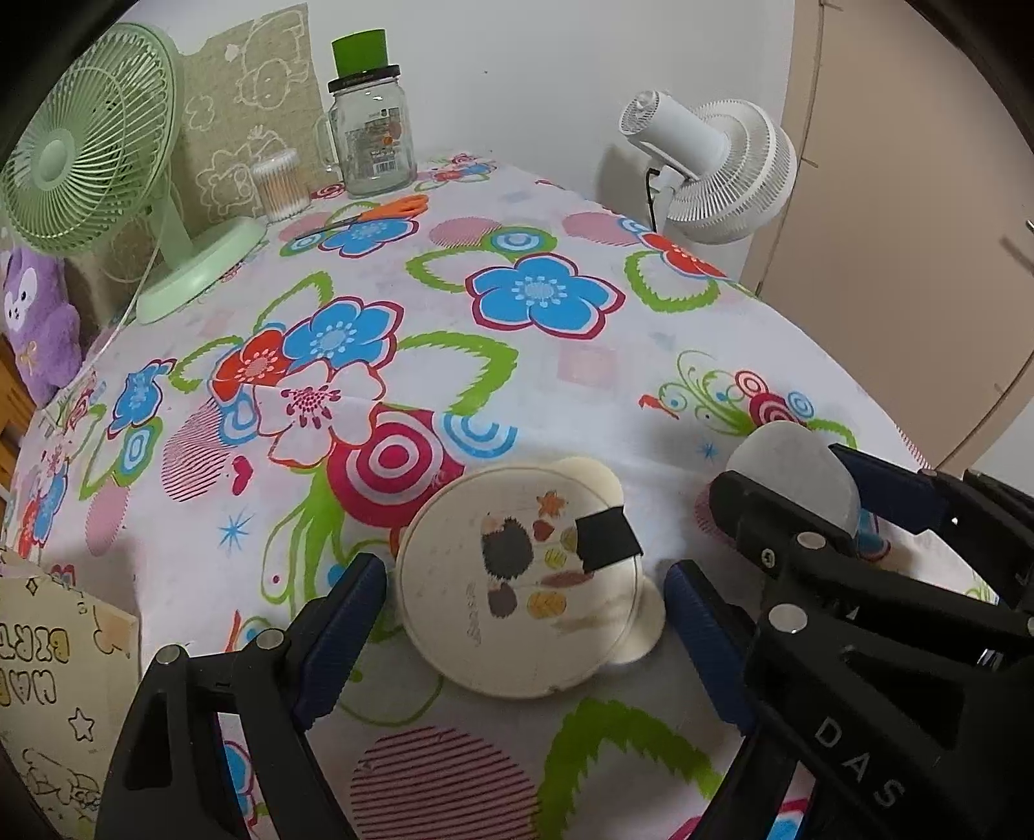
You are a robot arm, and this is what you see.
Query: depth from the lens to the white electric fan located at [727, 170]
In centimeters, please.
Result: 42.3
